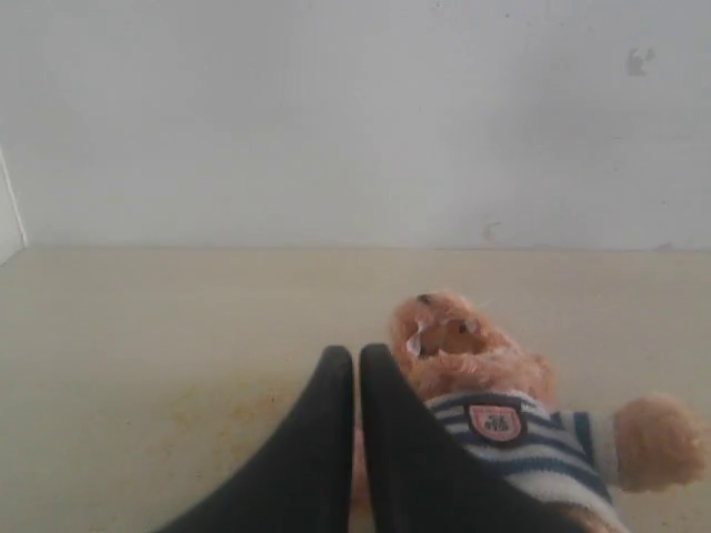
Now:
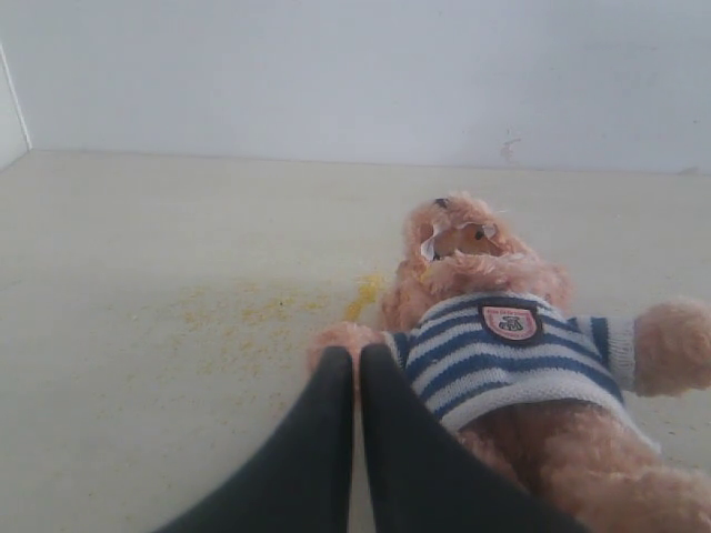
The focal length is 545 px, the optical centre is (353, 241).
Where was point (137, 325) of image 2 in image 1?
[129, 429]
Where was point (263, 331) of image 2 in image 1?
[256, 430]
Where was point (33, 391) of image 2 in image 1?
[25, 505]
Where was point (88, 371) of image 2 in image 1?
[80, 481]
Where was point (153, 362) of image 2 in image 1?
[145, 469]
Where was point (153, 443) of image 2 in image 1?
out of view
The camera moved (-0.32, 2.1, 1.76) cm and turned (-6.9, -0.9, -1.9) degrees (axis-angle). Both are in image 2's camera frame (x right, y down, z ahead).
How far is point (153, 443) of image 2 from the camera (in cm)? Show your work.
Same point in image 1: out of view, so can't triangulate
Depth by eye ≈ 32.1 cm
